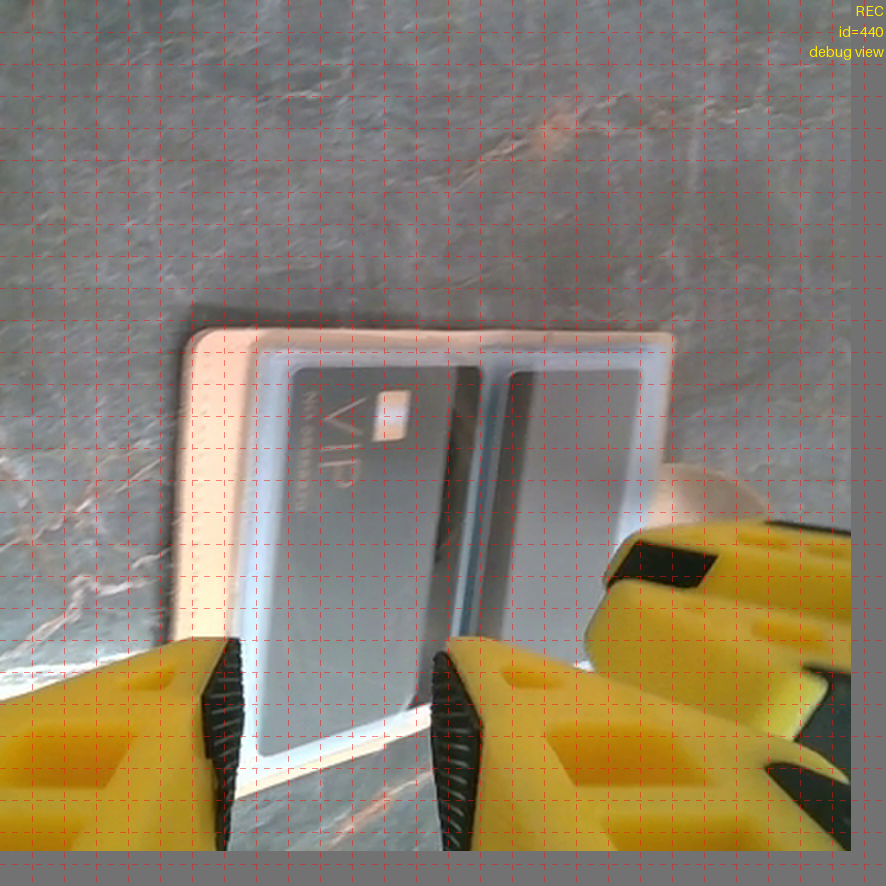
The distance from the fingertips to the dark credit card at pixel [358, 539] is 8.4cm.
